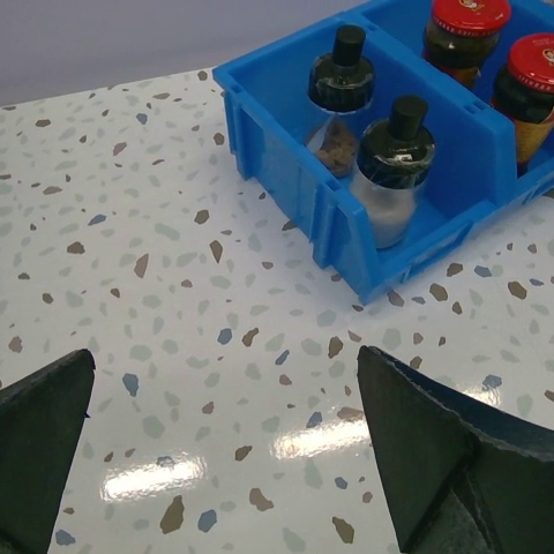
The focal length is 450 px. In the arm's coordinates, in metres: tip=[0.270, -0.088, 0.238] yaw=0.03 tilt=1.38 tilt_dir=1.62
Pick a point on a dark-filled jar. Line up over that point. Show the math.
Dark-filled jar: at (545, 75)
Where the gripper would land: (256, 465)
Gap right in the image ≈ 0.230 m
Gap up in the image ≈ 0.255 m
Image right, in the arm's axes = (cos(yaw), sin(yaw)) = (cos(0.03), sin(0.03)) = (1.000, 0.030)
Image up, in the arm's axes = (-sin(yaw), cos(yaw)) = (-0.030, 1.000)
Move = gap right * image right + gap up * image up = 0.230 * (1.000, 0.030) + 0.255 * (-0.030, 1.000) = (0.222, 0.262) m
Target = tip + move = (0.270, -0.088) + (0.222, 0.262) = (0.492, 0.174) m
Length of the move = sqrt(0.222^2 + 0.262^2) = 0.343 m
Lined up to begin with (within 0.02 m)? 0.343 >= 0.02, so no
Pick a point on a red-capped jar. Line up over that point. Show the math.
Red-capped jar: at (463, 29)
Where the gripper would land: (256, 465)
Gap right in the image ≈ 0.185 m
Gap up in the image ≈ 0.324 m
Image right, in the arm's axes = (cos(yaw), sin(yaw)) = (cos(0.03), sin(0.03)) = (1.000, 0.030)
Image up, in the arm's axes = (-sin(yaw), cos(yaw)) = (-0.030, 1.000)
Move = gap right * image right + gap up * image up = 0.185 * (1.000, 0.030) + 0.324 * (-0.030, 1.000) = (0.175, 0.330) m
Target = tip + move = (0.270, -0.088) + (0.175, 0.330) = (0.445, 0.242) m
Length of the move = sqrt(0.175^2 + 0.330^2) = 0.374 m
Lined up to begin with (within 0.02 m)? 0.374 >= 0.02, so no
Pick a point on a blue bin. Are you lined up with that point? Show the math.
Blue bin: at (472, 187)
Where the gripper would land: (256, 465)
Gap right in the image ≈ 0.195 m
Gap up in the image ≈ 0.218 m
Image right, in the arm's axes = (cos(yaw), sin(yaw)) = (cos(0.03), sin(0.03)) = (1.000, 0.030)
Image up, in the arm's axes = (-sin(yaw), cos(yaw)) = (-0.030, 1.000)
Move = gap right * image right + gap up * image up = 0.195 * (1.000, 0.030) + 0.218 * (-0.030, 1.000) = (0.188, 0.224) m
Target = tip + move = (0.270, -0.088) + (0.188, 0.224) = (0.458, 0.136) m
Length of the move = sqrt(0.188^2 + 0.224^2) = 0.292 m
Lined up (within 0.02 m)? 0.292 >= 0.02, so no
